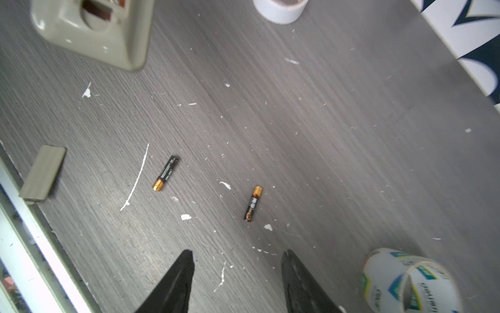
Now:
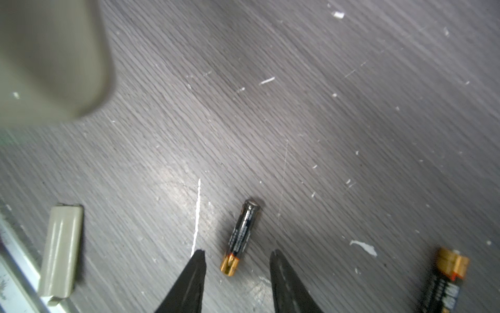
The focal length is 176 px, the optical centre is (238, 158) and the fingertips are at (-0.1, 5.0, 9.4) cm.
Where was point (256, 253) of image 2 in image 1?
[173, 184]
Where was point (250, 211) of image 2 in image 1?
[173, 160]
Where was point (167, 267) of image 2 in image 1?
[118, 189]
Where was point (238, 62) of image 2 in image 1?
[180, 92]
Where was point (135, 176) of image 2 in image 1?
[108, 136]
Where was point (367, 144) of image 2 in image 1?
[232, 140]
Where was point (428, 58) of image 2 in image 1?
[258, 111]
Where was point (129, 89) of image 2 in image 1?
[115, 90]
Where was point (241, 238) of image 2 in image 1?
[166, 171]
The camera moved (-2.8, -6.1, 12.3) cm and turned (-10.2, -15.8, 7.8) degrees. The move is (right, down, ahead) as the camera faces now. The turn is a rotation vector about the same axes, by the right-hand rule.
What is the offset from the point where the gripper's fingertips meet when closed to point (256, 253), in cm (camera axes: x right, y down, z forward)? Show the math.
Match in image 1: (173, 184)
Lens distortion: small
With the camera's turn undone = (173, 184) rotated by (10.2, 15.8, -7.8) degrees = (226, 157)
Shift in y = 157 - 253 = -96 px
Pixels from centre = 157 - 158 = -1 px
Depth = (focal length × move down - pixels from centre × move ahead) / shift = (176 × (-6.1) - (-1) × 12.3) / (-96) = (-1073.6 - (-12.3)) / (-96) = -1061.3 / (-96) = 11.1 cm
Right of the camera ≈ 1.1 cm
Down from the camera ≈ 5.7 cm
Offset = (right, down, depth) - fingertips = (1.1, 5.7, 11.1) - (-0.1, 5.0, 9.4) = (1.2, 0.7, 1.7) cm
Between the fingers? maybe
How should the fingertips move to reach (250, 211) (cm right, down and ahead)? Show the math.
Match in image 1: (173, 160)
Lens distortion: small
With the camera's turn undone = (173, 160) rotated by (10.2, 15.8, -7.8) degrees = (223, 134)
Shift in y = 134 - 211 = -77 px
Pixels from centre = 134 - 158 = -24 px
Depth = (focal length × move down - pixels from centre × move ahead) / shift = (176 × (-6.1) - (-24) × 12.3) / (-77) = (-1073.6 - (-295.2)) / (-77) = -778.4 / (-77) = 10.1 cm
Right of the camera = (x - centre x) × depth / focal length = (250 - 238) × 10.1 / 176 = 0.7 cm
Down from the camera = (y - centre y) × depth / focal length = (211 - 158) × 10.1 / 176 = 3.0 cm
Offset = (right, down, depth) - fingertips = (0.7, 3.0, 10.1) - (-0.1, 5.0, 9.4) = (0.8, -2.0, 0.7) cm
Between the fingers? no
